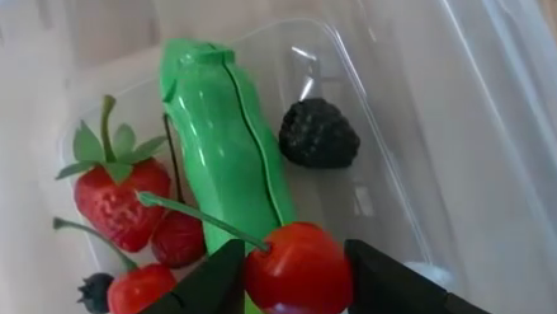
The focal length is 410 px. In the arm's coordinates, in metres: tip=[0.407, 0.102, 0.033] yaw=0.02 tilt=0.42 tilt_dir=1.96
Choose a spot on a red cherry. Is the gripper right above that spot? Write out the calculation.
Red cherry: pixel (300, 270)
Spot straight below the gripper: (302, 261)
Error right in the image ~ 0.001 m
Error up in the image ~ 0.000 m
Image right, in the arm's axes = (cos(yaw), sin(yaw)) = (cos(0.02), sin(0.02)) = (1.000, 0.020)
Image up, in the arm's axes = (-sin(yaw), cos(yaw)) = (-0.020, 1.000)
Move = error right * image right + error up * image up = 0.001 * (1.000, 0.020) + 0.000 * (-0.020, 1.000) = (0.001, 0.000) m
Target = tip + move = (0.407, 0.102) + (0.001, 0.000) = (0.408, 0.102) m
Distance to move = sqrt(0.001**2 + 0.000**2) = 0.001 m
Lined up (within 0.02 m)? 0.001 < 0.02, so yes
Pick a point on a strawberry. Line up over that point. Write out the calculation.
Strawberry: pixel (116, 206)
Spot straight below the gripper: (302, 261)
Error right in the image ~ -0.061 m
Error up in the image ~ 0.015 m
Image right, in the arm's axes = (cos(yaw), sin(yaw)) = (cos(0.02), sin(0.02)) = (1.000, 0.020)
Image up, in the arm's axes = (-sin(yaw), cos(yaw)) = (-0.020, 1.000)
Move = error right * image right + error up * image up = -0.061 * (1.000, 0.020) + 0.015 * (-0.020, 1.000) = (-0.061, 0.014) m
Target = tip + move = (0.407, 0.102) + (-0.061, 0.014) = (0.346, 0.116) m
Distance to move = sqrt((-0.061)**2 + 0.014**2) = 0.063 m
Lined up already (within 0.02 m)? 0.063 >= 0.02, so no
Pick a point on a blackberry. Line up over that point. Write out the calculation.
Blackberry: pixel (319, 132)
Spot straight below the gripper: (302, 261)
Error right in the image ~ 0.004 m
Error up in the image ~ 0.038 m
Image right, in the arm's axes = (cos(yaw), sin(yaw)) = (cos(0.02), sin(0.02)) = (1.000, 0.020)
Image up, in the arm's axes = (-sin(yaw), cos(yaw)) = (-0.020, 1.000)
Move = error right * image right + error up * image up = 0.004 * (1.000, 0.020) + 0.038 * (-0.020, 1.000) = (0.003, 0.038) m
Target = tip + move = (0.407, 0.102) + (0.003, 0.038) = (0.410, 0.140) m
Distance to move = sqrt(0.003**2 + 0.038**2) = 0.038 m
Lined up already (within 0.02 m)? 0.038 >= 0.02, so no
